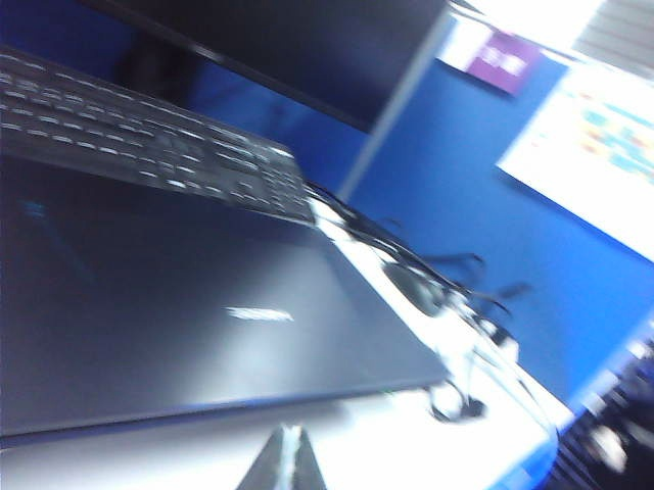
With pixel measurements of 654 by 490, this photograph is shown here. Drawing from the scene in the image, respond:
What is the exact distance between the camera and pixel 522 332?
0.755 meters

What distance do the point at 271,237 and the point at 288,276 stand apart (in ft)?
0.227

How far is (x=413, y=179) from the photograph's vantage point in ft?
3.009

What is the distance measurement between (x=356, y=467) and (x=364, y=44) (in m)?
0.502

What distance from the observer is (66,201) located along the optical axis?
0.340 metres

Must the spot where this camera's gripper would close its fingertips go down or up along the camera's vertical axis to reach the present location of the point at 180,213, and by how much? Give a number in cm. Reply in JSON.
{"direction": "up", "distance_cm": 6.7}

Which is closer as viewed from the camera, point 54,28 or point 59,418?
point 59,418

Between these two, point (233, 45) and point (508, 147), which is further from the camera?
point (508, 147)

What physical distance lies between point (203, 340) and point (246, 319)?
4.7 cm

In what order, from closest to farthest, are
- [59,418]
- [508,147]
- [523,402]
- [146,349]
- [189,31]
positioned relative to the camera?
1. [59,418]
2. [146,349]
3. [189,31]
4. [523,402]
5. [508,147]

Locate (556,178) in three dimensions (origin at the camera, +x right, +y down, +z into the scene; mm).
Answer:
(353, -109, 745)

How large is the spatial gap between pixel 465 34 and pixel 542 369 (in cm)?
61.5

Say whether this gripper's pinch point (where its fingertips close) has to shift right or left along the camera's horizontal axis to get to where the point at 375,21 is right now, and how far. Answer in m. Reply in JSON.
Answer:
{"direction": "right", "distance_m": 0.060}

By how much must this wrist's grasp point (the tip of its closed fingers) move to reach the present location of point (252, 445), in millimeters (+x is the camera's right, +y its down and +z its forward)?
(-47, 97, 220)

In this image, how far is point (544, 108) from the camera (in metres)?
0.770

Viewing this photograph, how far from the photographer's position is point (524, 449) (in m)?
0.508

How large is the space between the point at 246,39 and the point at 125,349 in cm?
38.7

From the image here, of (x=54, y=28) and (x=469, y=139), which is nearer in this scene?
(x=54, y=28)

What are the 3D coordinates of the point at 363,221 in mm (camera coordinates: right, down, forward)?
(41, -38, 687)

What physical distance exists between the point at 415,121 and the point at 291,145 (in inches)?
10.18

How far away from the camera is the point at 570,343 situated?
0.710m

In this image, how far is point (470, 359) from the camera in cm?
60.2

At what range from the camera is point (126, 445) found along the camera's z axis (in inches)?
10.54

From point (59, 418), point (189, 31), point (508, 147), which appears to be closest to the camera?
point (59, 418)

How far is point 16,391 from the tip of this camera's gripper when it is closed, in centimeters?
16.6

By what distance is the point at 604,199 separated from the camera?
0.699 meters

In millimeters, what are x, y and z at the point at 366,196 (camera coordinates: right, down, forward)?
(66, -107, 989)
